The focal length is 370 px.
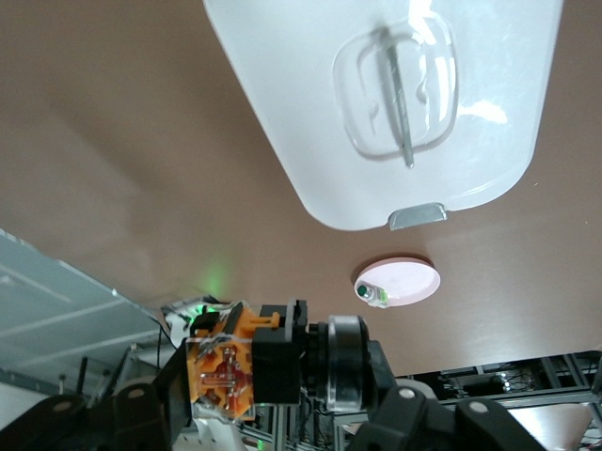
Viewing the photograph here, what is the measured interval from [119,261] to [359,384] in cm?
75.3

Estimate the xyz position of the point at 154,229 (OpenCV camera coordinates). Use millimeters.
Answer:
(-280, 0, 682)

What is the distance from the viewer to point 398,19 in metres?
0.259

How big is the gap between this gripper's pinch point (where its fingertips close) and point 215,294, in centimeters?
73.4

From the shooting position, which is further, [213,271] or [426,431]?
[213,271]

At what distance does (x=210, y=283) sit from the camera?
0.827m

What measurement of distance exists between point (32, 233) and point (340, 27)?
715mm

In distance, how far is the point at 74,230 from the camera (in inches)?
27.10

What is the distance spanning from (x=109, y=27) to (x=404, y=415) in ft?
1.587

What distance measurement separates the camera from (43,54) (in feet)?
1.417

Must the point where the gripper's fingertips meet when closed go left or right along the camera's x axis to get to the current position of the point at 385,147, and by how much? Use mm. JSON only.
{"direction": "right", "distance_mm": 87}

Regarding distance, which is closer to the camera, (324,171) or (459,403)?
(459,403)

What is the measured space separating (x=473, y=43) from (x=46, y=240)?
2.584 ft

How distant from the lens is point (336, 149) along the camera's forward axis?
0.346 metres

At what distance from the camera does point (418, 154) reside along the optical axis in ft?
1.143

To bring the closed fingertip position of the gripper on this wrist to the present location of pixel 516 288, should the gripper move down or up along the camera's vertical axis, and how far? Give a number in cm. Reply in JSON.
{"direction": "down", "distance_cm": 7.4}

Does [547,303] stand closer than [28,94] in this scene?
No

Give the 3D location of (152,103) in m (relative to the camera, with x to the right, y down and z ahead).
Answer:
(-0.201, -0.167, 0.481)

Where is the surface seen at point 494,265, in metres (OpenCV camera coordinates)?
(0.397, 0.075, 0.757)

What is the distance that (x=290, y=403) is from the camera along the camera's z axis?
132mm

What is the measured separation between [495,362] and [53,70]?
4.409 ft

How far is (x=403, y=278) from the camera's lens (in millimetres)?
777

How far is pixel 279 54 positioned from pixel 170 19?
203mm

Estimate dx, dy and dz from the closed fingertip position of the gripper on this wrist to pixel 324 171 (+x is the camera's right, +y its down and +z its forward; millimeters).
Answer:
(31, -120, 201)

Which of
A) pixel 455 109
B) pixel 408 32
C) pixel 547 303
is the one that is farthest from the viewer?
pixel 547 303

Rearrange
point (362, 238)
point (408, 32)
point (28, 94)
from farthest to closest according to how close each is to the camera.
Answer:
point (362, 238) → point (28, 94) → point (408, 32)

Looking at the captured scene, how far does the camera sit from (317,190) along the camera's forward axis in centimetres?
38.6
